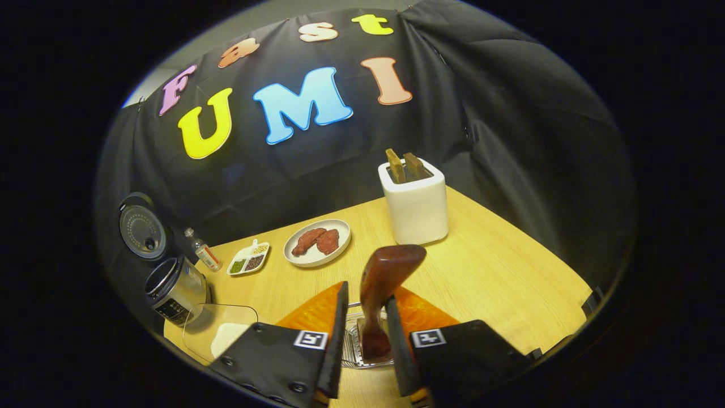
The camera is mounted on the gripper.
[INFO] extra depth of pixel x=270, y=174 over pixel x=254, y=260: 197 mm.
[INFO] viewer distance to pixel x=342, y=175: 764 mm.
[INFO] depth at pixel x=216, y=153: 562 mm.
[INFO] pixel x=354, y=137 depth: 716 mm.
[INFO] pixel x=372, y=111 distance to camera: 687 mm.
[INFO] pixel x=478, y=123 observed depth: 628 mm.
